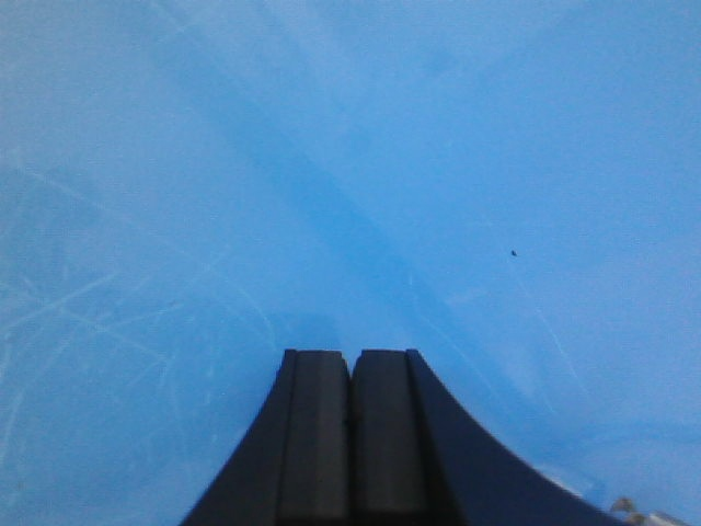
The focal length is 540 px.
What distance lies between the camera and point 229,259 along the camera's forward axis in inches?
5.38

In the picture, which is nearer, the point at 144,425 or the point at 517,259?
the point at 144,425

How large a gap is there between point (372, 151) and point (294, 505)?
102 mm

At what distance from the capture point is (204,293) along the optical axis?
0.438 ft

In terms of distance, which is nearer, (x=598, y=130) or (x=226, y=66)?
(x=226, y=66)

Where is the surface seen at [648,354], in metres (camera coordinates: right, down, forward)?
(0.096, 0.035, 0.177)

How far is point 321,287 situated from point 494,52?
0.292 feet

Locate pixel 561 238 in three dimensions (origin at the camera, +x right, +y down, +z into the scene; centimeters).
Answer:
(6.6, -0.3, 17.0)

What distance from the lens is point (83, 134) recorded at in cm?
12.7

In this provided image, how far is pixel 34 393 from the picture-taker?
0.395ft

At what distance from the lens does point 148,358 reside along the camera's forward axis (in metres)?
0.129

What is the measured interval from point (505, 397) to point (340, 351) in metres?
0.056

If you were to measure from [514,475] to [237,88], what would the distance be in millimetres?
109

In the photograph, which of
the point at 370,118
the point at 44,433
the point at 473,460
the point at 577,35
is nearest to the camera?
the point at 473,460

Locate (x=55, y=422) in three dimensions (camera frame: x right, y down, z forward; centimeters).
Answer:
(-6.5, 3.9, 12.2)

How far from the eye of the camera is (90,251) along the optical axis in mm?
126

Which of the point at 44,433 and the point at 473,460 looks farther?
the point at 44,433

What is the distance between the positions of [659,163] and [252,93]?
135 millimetres

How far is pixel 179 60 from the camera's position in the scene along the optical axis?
134 millimetres

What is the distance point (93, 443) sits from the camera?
125 mm

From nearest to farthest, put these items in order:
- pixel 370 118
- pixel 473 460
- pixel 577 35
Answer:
pixel 473 460
pixel 370 118
pixel 577 35

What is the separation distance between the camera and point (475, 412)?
0.530 ft
